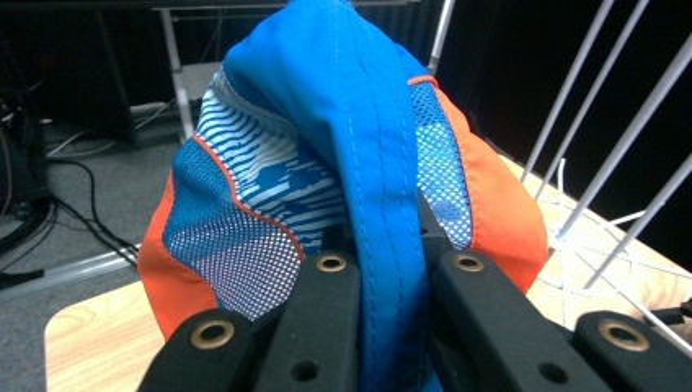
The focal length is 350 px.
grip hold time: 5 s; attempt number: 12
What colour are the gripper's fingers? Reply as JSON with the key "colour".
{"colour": "black"}
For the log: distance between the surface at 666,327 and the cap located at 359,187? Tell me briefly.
I get 55.6 centimeters.
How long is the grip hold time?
The grip hold time is 5 seconds.
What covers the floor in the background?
grey carpet
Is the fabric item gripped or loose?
gripped by the jaws
